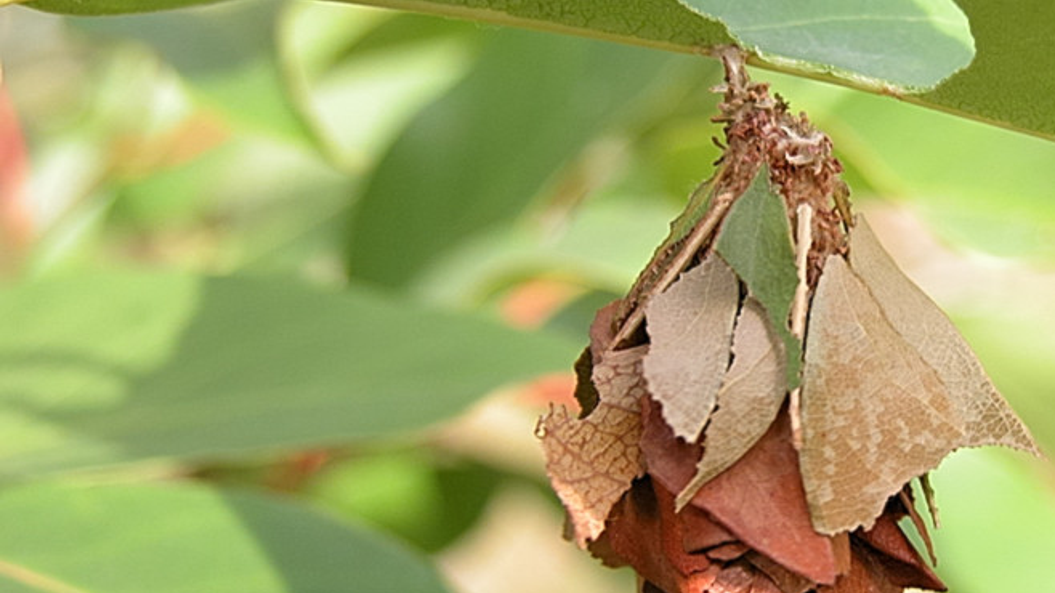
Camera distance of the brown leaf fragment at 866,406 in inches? 5.2 inches
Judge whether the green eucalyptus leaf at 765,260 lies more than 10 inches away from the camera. Nope
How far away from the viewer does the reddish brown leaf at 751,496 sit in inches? 5.1 inches
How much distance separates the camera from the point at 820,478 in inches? 5.1 inches
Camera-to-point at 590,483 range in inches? 5.3 inches
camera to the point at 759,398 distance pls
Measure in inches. 5.2 inches
